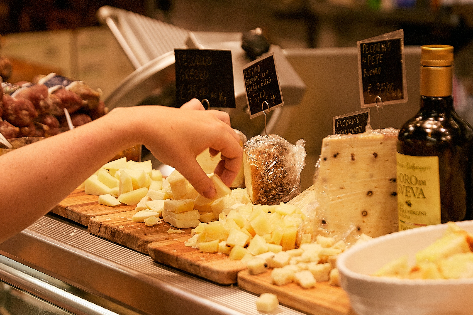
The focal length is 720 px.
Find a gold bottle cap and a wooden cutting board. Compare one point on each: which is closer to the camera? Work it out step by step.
Gold bottle cap: at (436, 55), depth ≈ 79.3 cm
Wooden cutting board: at (134, 231), depth ≈ 100.4 cm
Comparison: 79.3 < 100.4
Answer: gold bottle cap
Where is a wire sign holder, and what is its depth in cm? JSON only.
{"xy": [262, 86], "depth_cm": 110.1}
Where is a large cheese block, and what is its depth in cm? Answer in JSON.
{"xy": [357, 183], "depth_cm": 91.1}
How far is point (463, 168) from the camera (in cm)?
82.1
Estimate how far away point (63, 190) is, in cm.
84.4
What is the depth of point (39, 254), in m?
0.991
